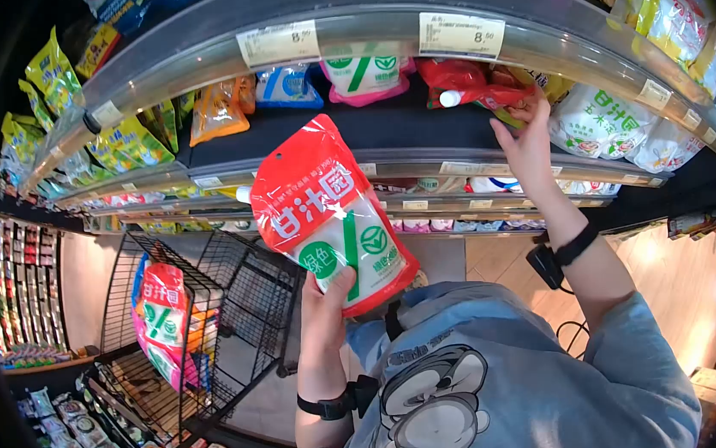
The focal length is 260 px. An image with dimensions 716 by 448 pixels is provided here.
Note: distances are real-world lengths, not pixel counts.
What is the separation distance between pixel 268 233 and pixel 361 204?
0.114 meters

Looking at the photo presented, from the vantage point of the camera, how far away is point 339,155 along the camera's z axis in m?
0.294

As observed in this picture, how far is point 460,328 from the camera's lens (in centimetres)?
33.3

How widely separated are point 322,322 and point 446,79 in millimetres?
391

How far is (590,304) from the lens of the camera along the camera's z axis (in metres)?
0.228

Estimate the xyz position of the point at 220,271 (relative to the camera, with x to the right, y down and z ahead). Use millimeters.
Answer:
(-709, 246, 1213)

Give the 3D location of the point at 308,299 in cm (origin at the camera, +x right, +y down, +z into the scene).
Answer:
(-6.3, 9.4, 31.9)

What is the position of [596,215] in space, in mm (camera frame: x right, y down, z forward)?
(947, -28, 729)

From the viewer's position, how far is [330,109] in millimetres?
435

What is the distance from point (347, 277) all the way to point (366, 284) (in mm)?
27

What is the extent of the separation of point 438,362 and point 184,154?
61.1 centimetres

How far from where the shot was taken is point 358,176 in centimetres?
29.9

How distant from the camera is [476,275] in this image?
137.9cm

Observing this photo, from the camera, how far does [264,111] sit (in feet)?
1.468

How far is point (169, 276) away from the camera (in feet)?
1.664

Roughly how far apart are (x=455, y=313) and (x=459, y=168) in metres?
0.235

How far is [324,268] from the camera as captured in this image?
29.3 centimetres

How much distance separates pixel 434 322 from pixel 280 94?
1.518 ft
